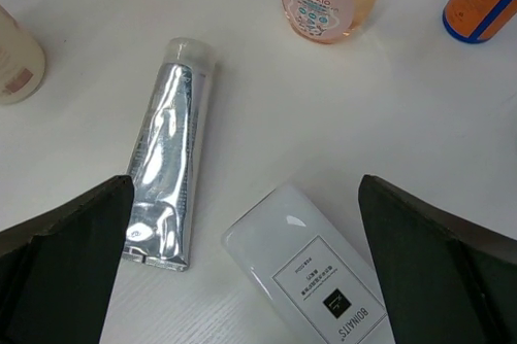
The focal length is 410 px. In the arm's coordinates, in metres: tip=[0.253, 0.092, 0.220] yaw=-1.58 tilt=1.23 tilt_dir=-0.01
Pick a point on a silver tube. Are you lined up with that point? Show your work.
Silver tube: pixel (167, 155)
Spot straight below the gripper: (250, 235)
Gap right in the picture ≈ -0.071 m
Gap up in the picture ≈ 0.070 m
Picture right, in the arm's axes = (cos(yaw), sin(yaw)) = (cos(-1.58), sin(-1.58)) = (-0.009, -1.000)
Picture up, in the arm's axes = (-sin(yaw), cos(yaw)) = (1.000, -0.009)
Move = gap right · picture right + gap up · picture up = -0.071 · (-0.009, -1.000) + 0.070 · (1.000, -0.009) = (0.071, 0.070) m
Goal = tip + move = (0.253, 0.092) + (0.071, 0.070) = (0.324, 0.162) m
Length of the move = √(0.071² + 0.070²) = 0.100 m
Lined up (within 0.02 m)? 0.100 ≥ 0.02, so no
